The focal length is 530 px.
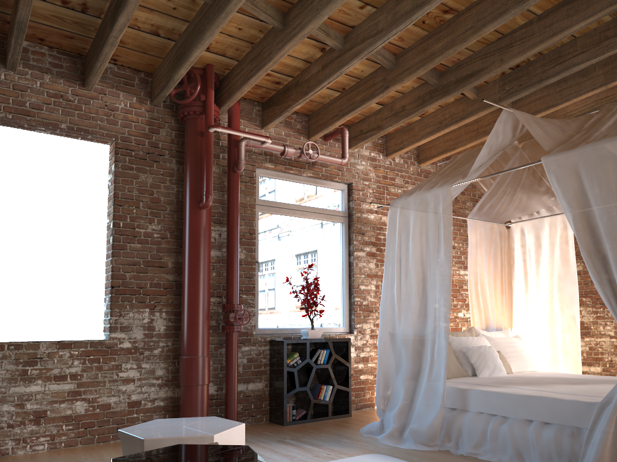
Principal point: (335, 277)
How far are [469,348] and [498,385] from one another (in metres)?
0.78

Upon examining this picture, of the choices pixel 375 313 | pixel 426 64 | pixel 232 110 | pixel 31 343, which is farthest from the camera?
pixel 375 313

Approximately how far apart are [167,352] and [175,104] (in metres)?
2.38

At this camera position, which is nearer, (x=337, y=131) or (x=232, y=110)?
(x=232, y=110)

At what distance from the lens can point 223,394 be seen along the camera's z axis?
5198mm

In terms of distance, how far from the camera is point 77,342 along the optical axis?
4.47 metres

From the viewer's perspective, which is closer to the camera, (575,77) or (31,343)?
(31,343)

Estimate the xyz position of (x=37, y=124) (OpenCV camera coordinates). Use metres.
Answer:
(-2.49, -1.28, 4.44)

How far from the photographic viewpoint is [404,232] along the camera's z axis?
4.67 meters

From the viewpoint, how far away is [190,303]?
4.79 m

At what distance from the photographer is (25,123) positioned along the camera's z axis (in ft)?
14.5

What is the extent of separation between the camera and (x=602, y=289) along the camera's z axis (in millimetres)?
3327

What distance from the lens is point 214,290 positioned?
5237mm

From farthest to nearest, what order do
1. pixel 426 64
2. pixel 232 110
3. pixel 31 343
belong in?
pixel 232 110 > pixel 426 64 > pixel 31 343

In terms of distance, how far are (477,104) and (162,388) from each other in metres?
4.23

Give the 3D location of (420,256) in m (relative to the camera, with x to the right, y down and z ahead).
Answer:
(0.73, -0.17, 4.53)

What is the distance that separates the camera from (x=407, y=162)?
6.94m

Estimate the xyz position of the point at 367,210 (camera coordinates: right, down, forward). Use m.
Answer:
(0.39, -0.81, 6.47)

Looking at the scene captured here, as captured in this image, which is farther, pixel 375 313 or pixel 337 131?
pixel 375 313

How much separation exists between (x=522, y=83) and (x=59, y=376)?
494 centimetres

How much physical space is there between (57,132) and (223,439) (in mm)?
3511

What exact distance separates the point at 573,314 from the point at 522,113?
228 cm

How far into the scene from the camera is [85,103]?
184 inches
